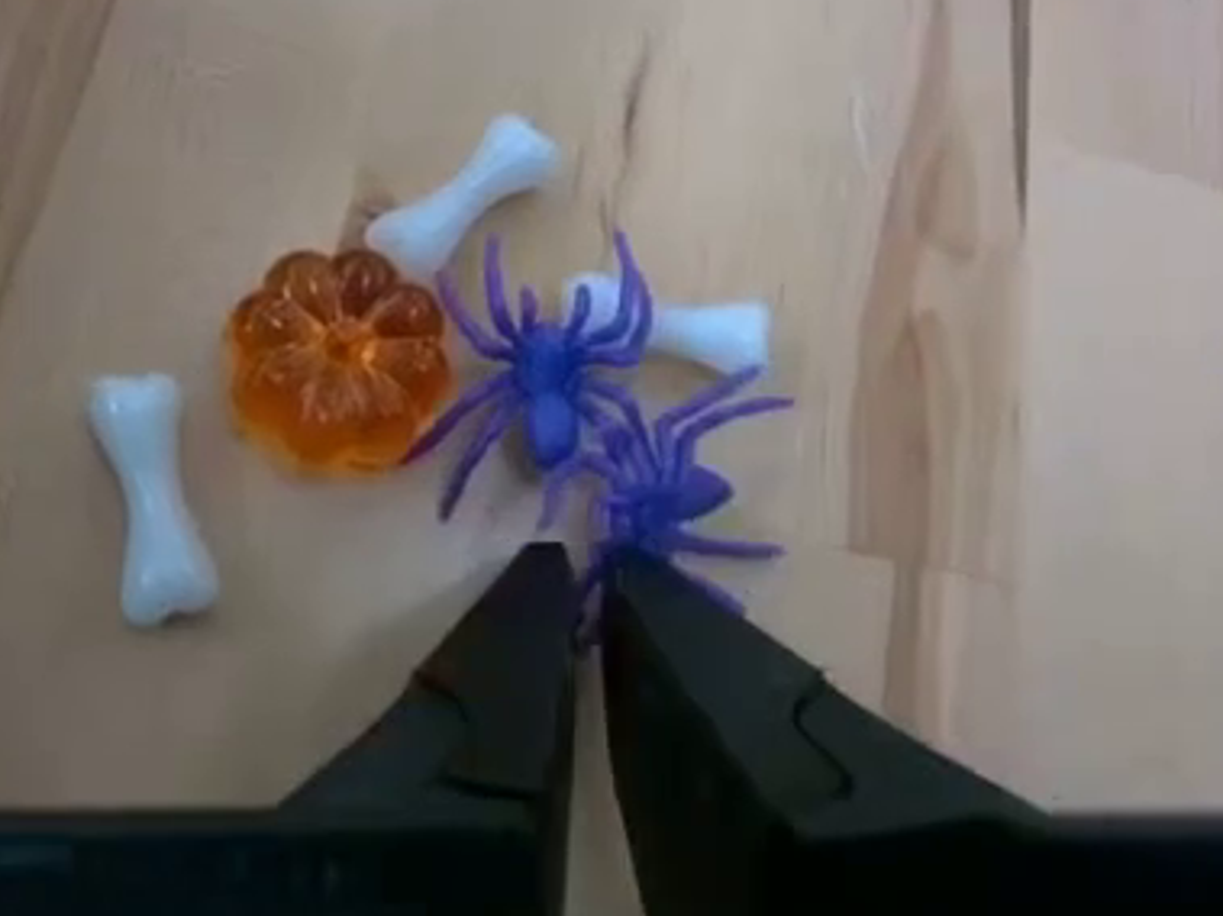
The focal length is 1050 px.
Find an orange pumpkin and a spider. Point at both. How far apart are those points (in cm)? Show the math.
Orange pumpkin: pixel (343, 378), depth ≈ 10.8 cm
Spider: pixel (543, 395), depth ≈ 11.6 cm
Gap in the image plane ≈ 2.1 cm
Depth gap = 11.6 − 10.8 = 0.8 cm
Total distance = √(gap in the image plane² + depth gap²) = √(2.1² + 0.8²) = 2.2 cm
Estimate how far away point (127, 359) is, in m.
0.111
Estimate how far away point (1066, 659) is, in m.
0.124
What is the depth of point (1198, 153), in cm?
14.9
